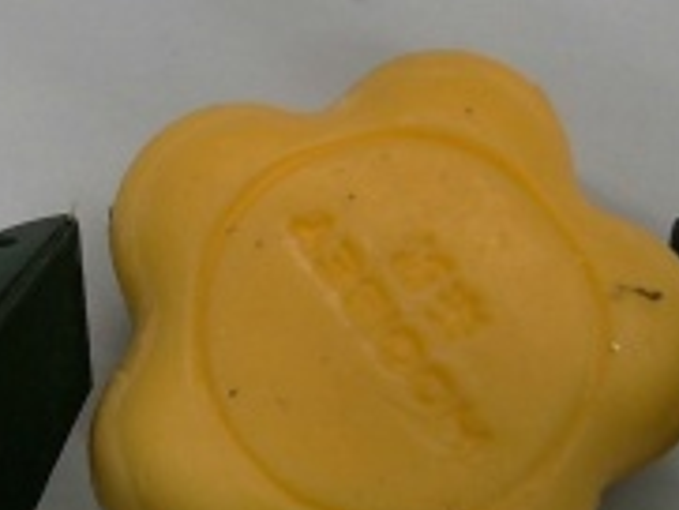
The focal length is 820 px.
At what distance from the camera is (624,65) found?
126 mm

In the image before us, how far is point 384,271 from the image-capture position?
3.13 inches

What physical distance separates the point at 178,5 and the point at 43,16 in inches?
0.83

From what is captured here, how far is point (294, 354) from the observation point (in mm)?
78

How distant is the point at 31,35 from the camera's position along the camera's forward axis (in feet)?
0.405

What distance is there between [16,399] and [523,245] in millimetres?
49

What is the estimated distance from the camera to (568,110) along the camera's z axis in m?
0.124

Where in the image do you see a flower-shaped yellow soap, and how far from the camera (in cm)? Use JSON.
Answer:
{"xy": [399, 350], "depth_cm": 7.8}

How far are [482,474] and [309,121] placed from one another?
3.6 centimetres

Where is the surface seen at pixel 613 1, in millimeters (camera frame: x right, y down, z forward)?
(43, -40, 129)

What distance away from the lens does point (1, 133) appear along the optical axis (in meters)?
0.119

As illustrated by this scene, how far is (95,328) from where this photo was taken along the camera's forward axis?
97 mm

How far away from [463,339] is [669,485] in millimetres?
50

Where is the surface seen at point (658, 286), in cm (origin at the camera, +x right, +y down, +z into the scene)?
(2.7, 0.3, 7.1)

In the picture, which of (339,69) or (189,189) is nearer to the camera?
(189,189)

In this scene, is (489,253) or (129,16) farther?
(129,16)

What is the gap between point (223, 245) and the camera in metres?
0.081

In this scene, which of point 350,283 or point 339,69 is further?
point 339,69
